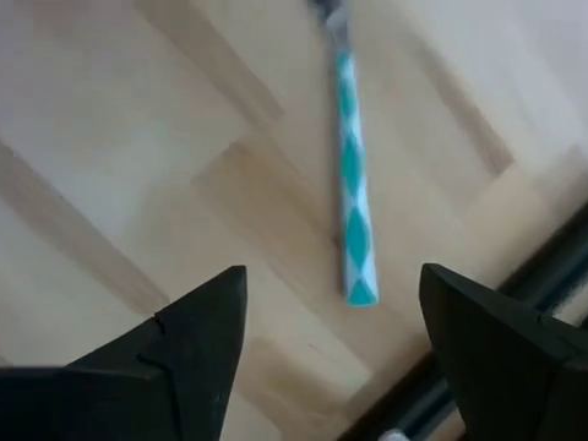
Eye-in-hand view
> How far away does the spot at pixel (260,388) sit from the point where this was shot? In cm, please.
Roughly 20.5 cm.
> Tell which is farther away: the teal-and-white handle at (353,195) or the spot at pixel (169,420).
The farther one is the teal-and-white handle at (353,195).
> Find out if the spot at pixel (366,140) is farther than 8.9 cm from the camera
Yes
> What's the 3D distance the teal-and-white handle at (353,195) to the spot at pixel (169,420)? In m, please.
Best guess: 0.149 m.
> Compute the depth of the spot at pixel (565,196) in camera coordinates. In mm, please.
217 mm from the camera.
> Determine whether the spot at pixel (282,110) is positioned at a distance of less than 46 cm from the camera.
Yes
